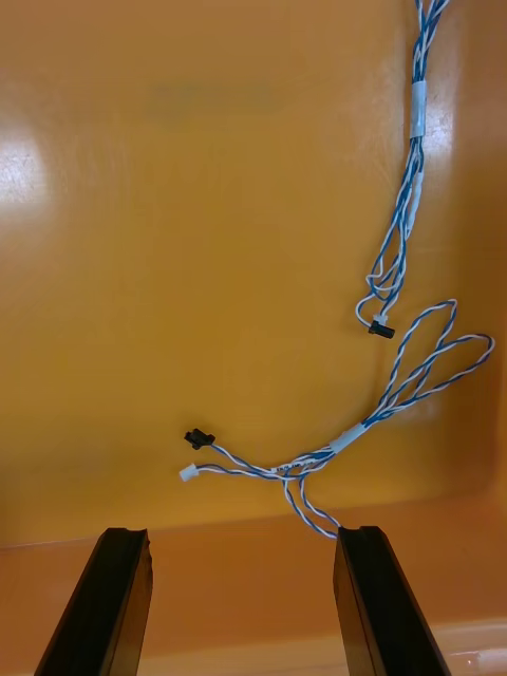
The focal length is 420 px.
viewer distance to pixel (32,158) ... 16.5 centimeters
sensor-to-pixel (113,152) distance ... 16.6 centimeters
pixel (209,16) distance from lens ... 15.3 centimeters
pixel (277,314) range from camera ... 18.7 centimeters
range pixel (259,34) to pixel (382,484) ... 21.1 centimeters
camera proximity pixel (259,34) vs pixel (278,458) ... Pixel (259,34)
